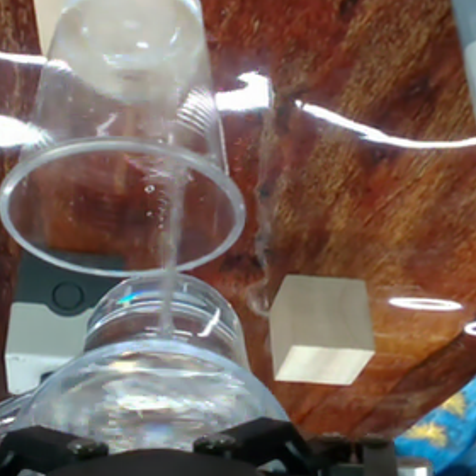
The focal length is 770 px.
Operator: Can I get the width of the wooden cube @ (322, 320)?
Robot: 2.9 inches
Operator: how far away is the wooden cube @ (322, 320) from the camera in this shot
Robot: 21.8 inches
